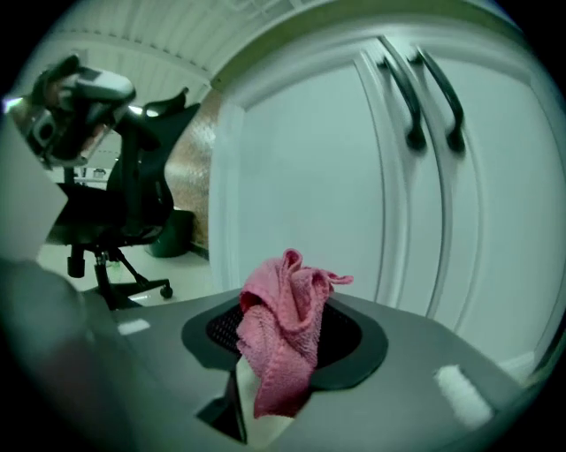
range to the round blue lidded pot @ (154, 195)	Not visible
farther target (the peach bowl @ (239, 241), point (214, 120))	Not in view
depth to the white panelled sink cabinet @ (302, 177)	141mm
